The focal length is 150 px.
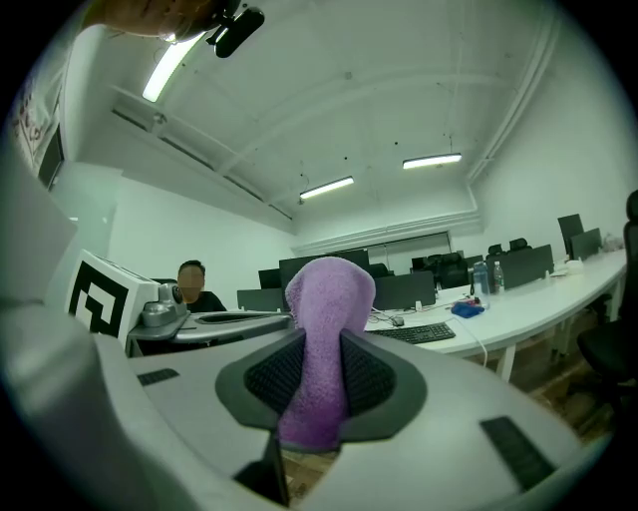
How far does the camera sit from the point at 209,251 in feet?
7.557

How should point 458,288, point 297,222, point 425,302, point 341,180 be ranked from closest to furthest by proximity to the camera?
1. point 425,302
2. point 458,288
3. point 341,180
4. point 297,222

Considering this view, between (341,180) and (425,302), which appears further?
(341,180)

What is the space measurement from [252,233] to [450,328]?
12.038 feet

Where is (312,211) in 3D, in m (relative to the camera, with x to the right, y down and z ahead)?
(-0.313, -1.413, 4.612)

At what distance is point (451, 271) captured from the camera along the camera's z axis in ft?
6.555

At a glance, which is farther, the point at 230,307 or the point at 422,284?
the point at 230,307

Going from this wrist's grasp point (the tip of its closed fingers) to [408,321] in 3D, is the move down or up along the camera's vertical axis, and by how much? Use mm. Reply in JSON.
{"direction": "down", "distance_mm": 314}

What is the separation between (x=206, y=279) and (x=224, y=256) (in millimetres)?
570

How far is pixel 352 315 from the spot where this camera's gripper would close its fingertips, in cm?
3.1

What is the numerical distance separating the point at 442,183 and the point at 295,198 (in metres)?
3.978

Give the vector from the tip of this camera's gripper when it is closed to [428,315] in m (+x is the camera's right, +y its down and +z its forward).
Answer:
(0.623, 0.297, 0.632)

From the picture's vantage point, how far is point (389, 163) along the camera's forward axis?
294.6 cm

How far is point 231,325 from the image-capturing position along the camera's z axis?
0.106 meters

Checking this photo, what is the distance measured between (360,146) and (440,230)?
113.11 inches

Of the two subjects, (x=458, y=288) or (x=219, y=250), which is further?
(x=219, y=250)

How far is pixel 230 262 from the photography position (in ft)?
8.661

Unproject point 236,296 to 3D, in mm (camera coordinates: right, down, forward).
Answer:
(-1624, 776, 2575)

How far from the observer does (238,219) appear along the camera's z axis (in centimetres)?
302.6

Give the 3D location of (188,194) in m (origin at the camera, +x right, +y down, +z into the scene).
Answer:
(-2.389, -1.107, 2.053)

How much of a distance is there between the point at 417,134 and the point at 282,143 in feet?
8.464

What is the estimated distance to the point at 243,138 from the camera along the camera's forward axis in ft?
6.872

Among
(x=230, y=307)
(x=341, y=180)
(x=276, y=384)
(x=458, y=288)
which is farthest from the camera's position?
(x=341, y=180)

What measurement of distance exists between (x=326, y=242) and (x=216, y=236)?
2725 mm

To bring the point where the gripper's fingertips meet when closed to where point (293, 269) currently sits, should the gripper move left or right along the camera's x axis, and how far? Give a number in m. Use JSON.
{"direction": "left", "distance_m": 0.191}

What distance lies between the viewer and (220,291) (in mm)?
2317

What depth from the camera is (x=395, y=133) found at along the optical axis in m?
2.183
